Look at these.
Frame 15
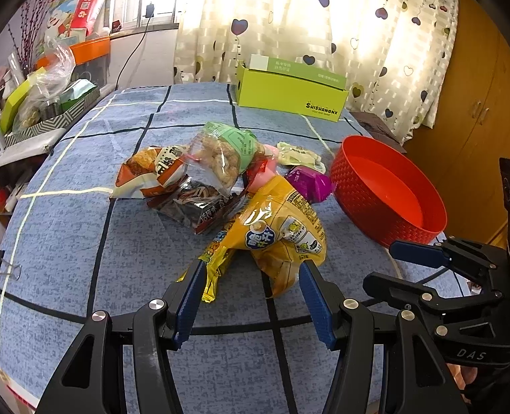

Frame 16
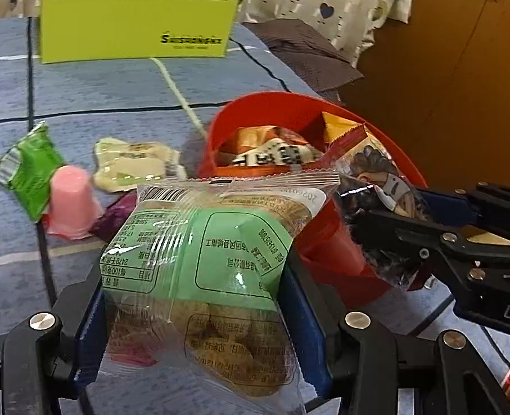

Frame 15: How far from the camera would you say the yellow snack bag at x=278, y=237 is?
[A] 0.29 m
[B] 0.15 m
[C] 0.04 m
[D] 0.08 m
[B]

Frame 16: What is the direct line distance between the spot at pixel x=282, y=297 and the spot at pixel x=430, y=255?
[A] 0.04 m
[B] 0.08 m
[B]

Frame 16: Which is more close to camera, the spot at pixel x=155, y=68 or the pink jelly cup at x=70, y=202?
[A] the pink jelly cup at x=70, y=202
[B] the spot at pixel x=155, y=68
[A]

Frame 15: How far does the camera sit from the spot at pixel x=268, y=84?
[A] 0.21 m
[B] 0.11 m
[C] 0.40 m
[C]

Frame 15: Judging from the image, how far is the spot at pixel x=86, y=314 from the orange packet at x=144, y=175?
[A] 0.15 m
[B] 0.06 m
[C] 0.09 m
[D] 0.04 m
[A]

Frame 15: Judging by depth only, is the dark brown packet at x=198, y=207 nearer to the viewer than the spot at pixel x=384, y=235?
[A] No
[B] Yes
[B]

